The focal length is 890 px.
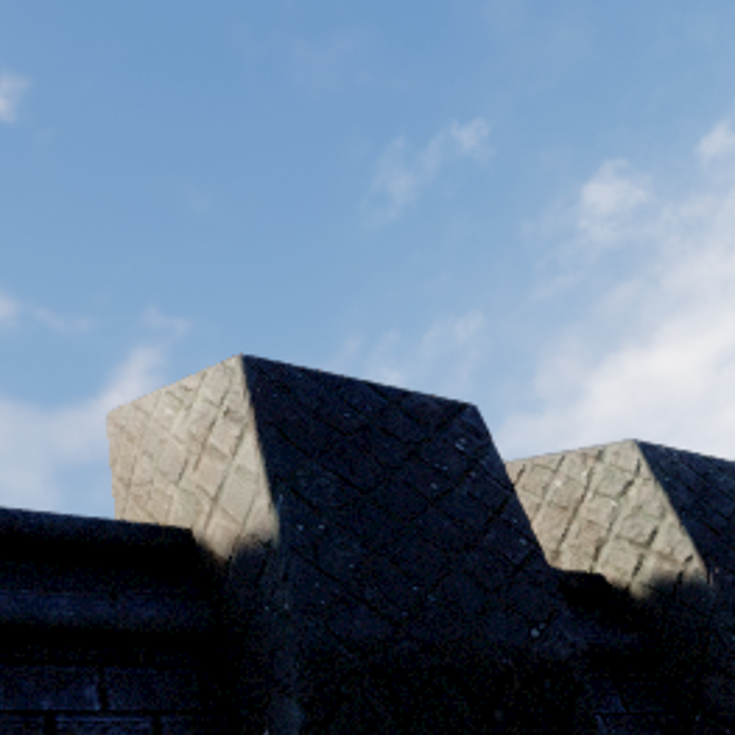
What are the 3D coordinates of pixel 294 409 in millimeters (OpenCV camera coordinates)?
(-313, 157, 3619)

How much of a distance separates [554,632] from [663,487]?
1.56 metres

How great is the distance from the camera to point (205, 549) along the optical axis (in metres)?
3.55

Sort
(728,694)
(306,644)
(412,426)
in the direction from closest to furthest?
1. (306,644)
2. (412,426)
3. (728,694)

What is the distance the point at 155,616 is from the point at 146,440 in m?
1.11

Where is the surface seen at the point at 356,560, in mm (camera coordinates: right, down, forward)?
(-70, 667, 3336)

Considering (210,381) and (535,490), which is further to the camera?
(535,490)

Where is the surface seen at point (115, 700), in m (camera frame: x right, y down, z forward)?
(-0.85, 1.08, 3.02)

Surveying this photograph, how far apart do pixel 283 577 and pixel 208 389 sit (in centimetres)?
95

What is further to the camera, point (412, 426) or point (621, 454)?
point (621, 454)

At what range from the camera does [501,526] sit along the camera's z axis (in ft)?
13.0

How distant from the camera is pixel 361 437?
12.4 feet

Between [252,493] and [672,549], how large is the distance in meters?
2.50

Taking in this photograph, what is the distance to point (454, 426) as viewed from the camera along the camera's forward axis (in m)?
4.22

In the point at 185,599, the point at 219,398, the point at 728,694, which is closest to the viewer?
the point at 185,599

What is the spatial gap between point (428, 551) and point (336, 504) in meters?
0.42

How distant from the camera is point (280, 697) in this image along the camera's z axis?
9.93 ft

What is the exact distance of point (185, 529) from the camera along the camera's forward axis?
143 inches

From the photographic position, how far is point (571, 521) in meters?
5.41

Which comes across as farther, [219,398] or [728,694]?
[728,694]

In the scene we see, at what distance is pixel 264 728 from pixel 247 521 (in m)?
0.67

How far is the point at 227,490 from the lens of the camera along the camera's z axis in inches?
138

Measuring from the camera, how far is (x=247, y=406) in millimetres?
3509
